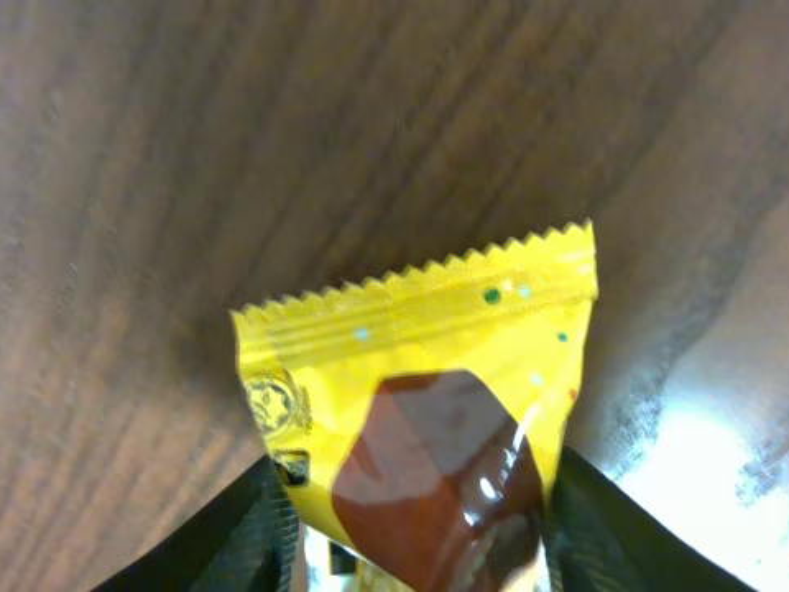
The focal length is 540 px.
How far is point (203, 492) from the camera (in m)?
0.113
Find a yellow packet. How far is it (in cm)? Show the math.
Position in the image: (410, 369)
Endpoints: (279, 471), (574, 397)
Size in the image = sqrt((574 - 279)^2 + (471 - 397)^2) = 304 px
Real size ≈ 4.4 cm
Distance from the camera = focal length * real size / size in the image = 540 * 4.4 / 304 = 7.8 cm
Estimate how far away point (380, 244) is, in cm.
8.8
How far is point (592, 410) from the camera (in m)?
0.091
